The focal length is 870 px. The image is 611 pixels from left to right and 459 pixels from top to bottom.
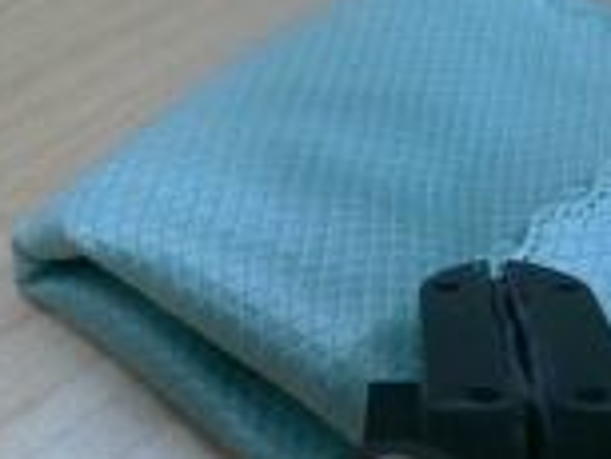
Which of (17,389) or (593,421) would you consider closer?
(593,421)

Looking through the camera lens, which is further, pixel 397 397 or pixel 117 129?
pixel 117 129

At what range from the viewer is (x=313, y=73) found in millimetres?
156

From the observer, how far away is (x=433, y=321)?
89mm

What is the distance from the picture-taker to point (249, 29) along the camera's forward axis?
18.5 cm

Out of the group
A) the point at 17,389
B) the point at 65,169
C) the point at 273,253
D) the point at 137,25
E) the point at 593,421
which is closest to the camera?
the point at 593,421

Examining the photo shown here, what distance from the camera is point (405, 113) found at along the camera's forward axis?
147 millimetres

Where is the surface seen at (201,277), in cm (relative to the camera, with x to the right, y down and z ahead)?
(-1.2, 0.6, 10.5)

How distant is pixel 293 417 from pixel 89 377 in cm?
3.9

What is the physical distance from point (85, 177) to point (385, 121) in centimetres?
4.8

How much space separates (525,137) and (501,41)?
3.1cm

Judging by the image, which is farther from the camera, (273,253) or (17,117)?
(17,117)

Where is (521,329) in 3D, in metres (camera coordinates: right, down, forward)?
(0.023, 0.010, 0.088)

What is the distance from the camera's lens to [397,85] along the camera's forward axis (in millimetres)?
155

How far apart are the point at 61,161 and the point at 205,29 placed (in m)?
0.043

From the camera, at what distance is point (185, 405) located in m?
0.129

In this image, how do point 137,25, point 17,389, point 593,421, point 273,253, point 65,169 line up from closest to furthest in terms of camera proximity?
point 593,421
point 273,253
point 17,389
point 65,169
point 137,25

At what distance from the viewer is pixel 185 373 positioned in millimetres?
127

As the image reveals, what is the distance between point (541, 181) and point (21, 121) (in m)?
0.096

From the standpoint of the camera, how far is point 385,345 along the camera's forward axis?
0.319 ft

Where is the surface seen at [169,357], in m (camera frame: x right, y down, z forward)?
(-0.019, 0.019, 0.127)

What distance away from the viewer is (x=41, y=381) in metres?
0.136
